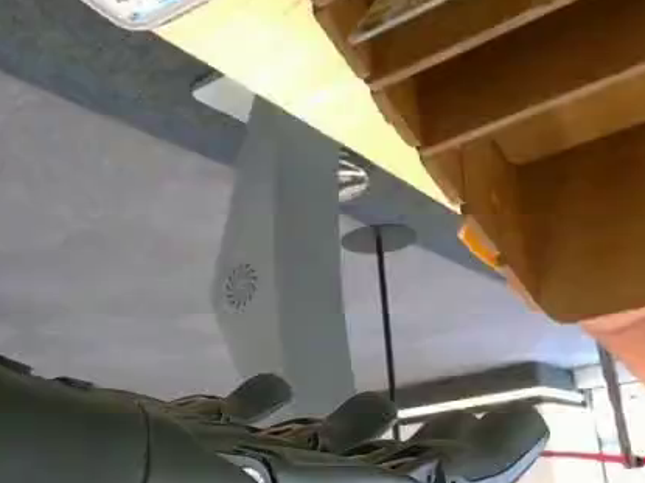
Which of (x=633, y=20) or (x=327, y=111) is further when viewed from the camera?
(x=327, y=111)

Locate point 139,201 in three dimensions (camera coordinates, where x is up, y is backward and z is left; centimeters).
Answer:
(12.6, -214.4, 57.4)

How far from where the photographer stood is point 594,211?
226 millimetres

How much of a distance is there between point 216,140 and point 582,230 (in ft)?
5.497

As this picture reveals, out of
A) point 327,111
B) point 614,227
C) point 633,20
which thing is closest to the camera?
point 633,20

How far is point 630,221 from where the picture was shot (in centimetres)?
21.9

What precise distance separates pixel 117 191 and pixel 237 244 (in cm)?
82.2

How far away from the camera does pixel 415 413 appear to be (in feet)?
18.971

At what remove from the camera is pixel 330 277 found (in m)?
1.410

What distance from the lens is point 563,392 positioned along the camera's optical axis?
5.516 meters

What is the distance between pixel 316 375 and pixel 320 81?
101.1 centimetres

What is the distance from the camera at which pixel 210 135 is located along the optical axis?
1.813m

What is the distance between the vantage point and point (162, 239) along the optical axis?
2.468 metres

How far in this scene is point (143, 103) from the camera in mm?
1650

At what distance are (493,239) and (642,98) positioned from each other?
0.068 m

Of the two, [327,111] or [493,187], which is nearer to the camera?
[493,187]

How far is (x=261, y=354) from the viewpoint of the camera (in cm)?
127.6

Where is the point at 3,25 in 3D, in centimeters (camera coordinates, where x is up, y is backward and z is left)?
(42.7, -136.3, 62.9)

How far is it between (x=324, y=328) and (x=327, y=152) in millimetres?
409

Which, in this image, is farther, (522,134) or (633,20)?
(522,134)

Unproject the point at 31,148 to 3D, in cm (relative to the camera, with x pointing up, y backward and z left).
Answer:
(24.5, -180.9, 76.5)

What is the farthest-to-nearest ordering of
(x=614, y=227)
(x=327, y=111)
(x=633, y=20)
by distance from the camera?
(x=327, y=111), (x=614, y=227), (x=633, y=20)

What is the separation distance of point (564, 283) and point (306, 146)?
1.265 meters
